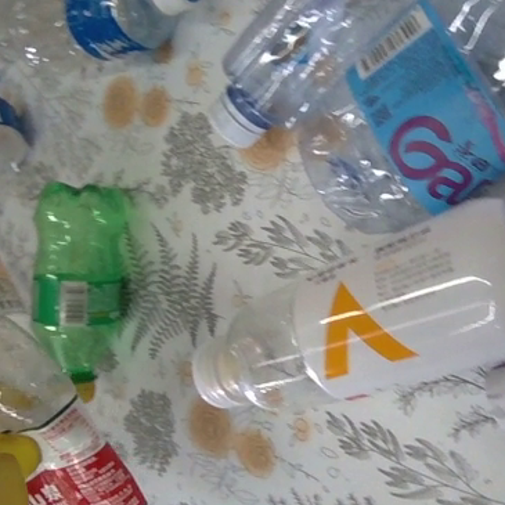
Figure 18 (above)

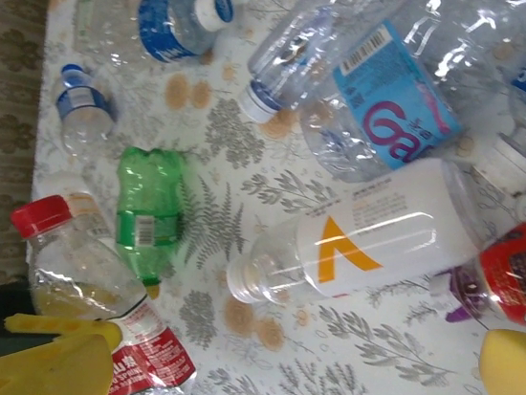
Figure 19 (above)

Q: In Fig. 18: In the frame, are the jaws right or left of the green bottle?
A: right
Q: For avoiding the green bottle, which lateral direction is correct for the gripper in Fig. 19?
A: right
